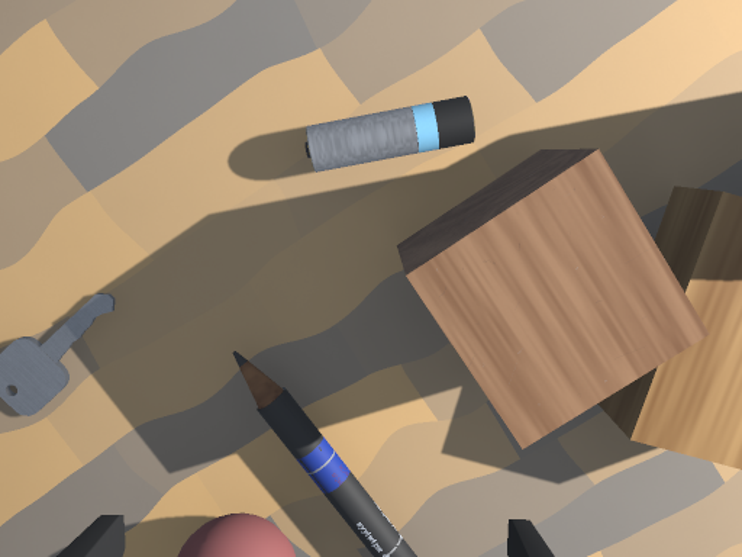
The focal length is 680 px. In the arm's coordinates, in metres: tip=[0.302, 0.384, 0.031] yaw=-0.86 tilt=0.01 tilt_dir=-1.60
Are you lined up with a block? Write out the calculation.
Block: pixel (551, 289)
Where the gripper would land: (339, 361)
Error right in the picture ≈ 0.054 m
Error up in the picture ≈ 0.037 m
Picture right, in the arm's axes = (cos(yaw), sin(yaw)) = (cos(-0.86), sin(-0.86)) = (0.652, -0.758)
Picture up, in the arm's axes = (-sin(yaw), cos(yaw)) = (0.758, 0.652)
Move = error right × picture right + error up × picture up = 0.054 × (0.652, -0.758) + 0.037 × (0.758, 0.652) = (0.063, -0.017) m
Goal = tip + move = (0.302, 0.384) + (0.063, -0.017) = (0.365, 0.367) m
Distance to move = √(0.063² + (-0.017)²) = 0.065 m
Lined up (within 0.02 m)? 0.065 ≥ 0.02, so no
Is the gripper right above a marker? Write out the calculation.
Marker: pixel (323, 464)
Where the gripper would land: (339, 361)
Error right in the picture ≈ -0.005 m
Error up in the picture ≈ -0.032 m
Picture right, in the arm's axes = (cos(yaw), sin(yaw)) = (cos(-0.86), sin(-0.86)) = (0.652, -0.758)
Picture up, in the arm's axes = (-sin(yaw), cos(yaw)) = (0.758, 0.652)
Move = error right × picture right + error up × picture up = -0.005 × (0.652, -0.758) + (-0.032) × (0.758, 0.652) = (-0.028, -0.017) m
Goal = tip + move = (0.302, 0.384) + (-0.028, -0.017) = (0.274, 0.367) m
Distance to move = √((-0.028)² + (-0.017)²) = 0.033 m
Lined up (within 0.02 m)? 0.033 ≥ 0.02, so no
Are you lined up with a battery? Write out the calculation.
Battery: pixel (390, 134)
Where the gripper would land: (339, 361)
Error right in the picture ≈ 0.015 m
Error up in the picture ≈ 0.074 m
Picture right, in the arm's axes = (cos(yaw), sin(yaw)) = (cos(-0.86), sin(-0.86)) = (0.652, -0.758)
Picture up, in the arm's axes = (-sin(yaw), cos(yaw)) = (0.758, 0.652)
Move = error right × picture right + error up × picture up = 0.015 × (0.652, -0.758) + 0.074 × (0.758, 0.652) = (0.066, 0.037) m
Goal = tip + move = (0.302, 0.384) + (0.066, 0.037) = (0.368, 0.421) m
Distance to move = √(0.066² + 0.037²) = 0.076 m
Lined up (within 0.02 m)? 0.076 ≥ 0.02, so no
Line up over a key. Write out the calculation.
Key: pixel (42, 360)
Where the gripper would land: (339, 361)
Error right in the picture ≈ -0.099 m
Error up in the picture ≈ 0.000 m
Picture right, in the arm's axes = (cos(yaw), sin(yaw)) = (cos(-0.86), sin(-0.86)) = (0.652, -0.758)
Picture up, in the arm's axes = (-sin(yaw), cos(yaw)) = (0.758, 0.652)
Move = error right × picture right + error up × picture up = -0.099 × (0.652, -0.758) + 0.000 × (0.758, 0.652) = (-0.065, 0.075) m
Goal = tip + move = (0.302, 0.384) + (-0.065, 0.075) = (0.237, 0.459) m
Distance to move = √((-0.065)² + 0.075²) = 0.099 m
Lined up before moving (within 0.02 m)? 0.099 ≥ 0.02, so no
